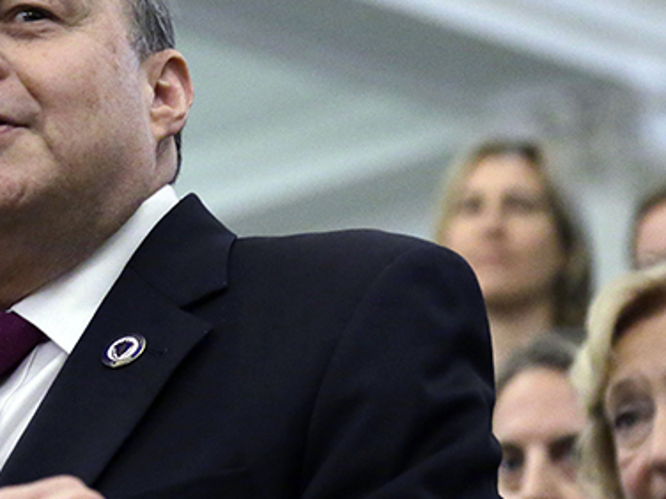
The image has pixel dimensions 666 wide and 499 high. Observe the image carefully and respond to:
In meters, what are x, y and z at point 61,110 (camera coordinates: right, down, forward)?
(-0.23, -0.12, 4.27)

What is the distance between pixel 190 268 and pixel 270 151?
58.0ft

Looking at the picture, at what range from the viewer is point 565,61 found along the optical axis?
53.2 ft

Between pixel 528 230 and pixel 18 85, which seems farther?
pixel 528 230

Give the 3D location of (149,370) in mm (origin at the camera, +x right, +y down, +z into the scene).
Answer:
(-145, 96, 3900)

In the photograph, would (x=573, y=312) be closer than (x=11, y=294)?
No

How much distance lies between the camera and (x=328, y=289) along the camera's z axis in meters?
4.01

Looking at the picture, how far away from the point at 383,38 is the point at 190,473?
1215 cm

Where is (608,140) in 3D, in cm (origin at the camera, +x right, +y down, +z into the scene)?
(90, -35, 1611)

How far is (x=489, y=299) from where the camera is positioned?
9.17 m

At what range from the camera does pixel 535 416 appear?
25.2 feet

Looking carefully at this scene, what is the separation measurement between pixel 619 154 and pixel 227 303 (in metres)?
12.0

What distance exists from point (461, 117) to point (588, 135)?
86 cm

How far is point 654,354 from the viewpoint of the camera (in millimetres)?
6563

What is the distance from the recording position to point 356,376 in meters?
3.81

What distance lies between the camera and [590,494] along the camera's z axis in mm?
6821

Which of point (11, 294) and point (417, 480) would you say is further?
point (11, 294)

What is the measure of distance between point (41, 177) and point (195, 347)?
30 centimetres

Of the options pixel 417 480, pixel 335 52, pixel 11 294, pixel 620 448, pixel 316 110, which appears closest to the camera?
pixel 417 480

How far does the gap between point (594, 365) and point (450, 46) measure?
9309mm

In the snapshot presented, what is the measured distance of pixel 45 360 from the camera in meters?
4.16

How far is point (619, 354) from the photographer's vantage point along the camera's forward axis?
6.69 metres

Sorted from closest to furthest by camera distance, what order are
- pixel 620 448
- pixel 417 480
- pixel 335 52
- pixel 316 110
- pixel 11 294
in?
pixel 417 480, pixel 11 294, pixel 620 448, pixel 335 52, pixel 316 110
